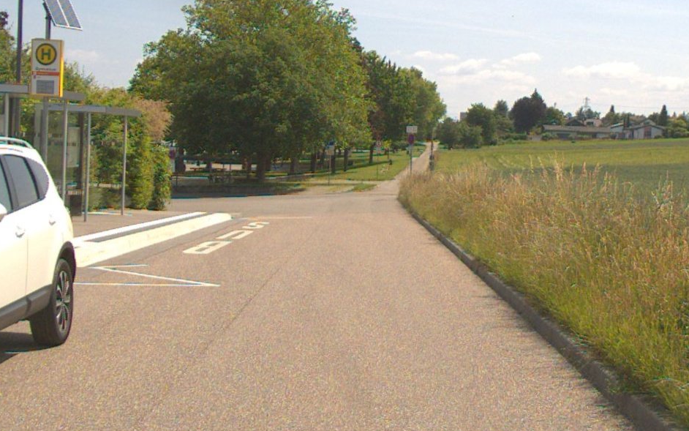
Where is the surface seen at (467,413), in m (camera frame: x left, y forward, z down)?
(-0.76, 7.38, 1.17)

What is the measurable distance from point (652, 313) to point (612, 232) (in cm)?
334

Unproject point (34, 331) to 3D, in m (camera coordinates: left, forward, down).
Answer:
(2.54, 9.91, 0.90)

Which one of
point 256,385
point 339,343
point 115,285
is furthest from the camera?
point 115,285

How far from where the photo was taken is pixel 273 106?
80.0 m

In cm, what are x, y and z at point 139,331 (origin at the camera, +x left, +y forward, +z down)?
(187, 1099, 101)

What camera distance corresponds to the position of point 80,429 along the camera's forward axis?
6.93 m

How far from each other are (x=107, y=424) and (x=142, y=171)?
3194cm

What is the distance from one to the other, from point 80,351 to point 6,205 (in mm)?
1470

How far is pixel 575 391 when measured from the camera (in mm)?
8094

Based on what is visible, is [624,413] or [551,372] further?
[551,372]

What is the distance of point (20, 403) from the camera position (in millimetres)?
7705

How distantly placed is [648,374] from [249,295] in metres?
7.60

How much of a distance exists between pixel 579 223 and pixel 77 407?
525 cm

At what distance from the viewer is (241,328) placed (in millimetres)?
11270

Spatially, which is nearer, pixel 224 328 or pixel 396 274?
pixel 224 328

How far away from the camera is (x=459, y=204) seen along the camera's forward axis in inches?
1003

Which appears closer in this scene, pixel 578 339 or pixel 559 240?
pixel 578 339

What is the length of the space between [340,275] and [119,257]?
192 inches

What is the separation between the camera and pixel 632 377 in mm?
7823

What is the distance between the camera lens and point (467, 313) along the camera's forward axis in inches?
488

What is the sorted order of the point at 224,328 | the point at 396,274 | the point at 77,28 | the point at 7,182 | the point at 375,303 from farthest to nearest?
the point at 77,28, the point at 396,274, the point at 375,303, the point at 224,328, the point at 7,182

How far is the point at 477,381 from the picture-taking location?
8459mm
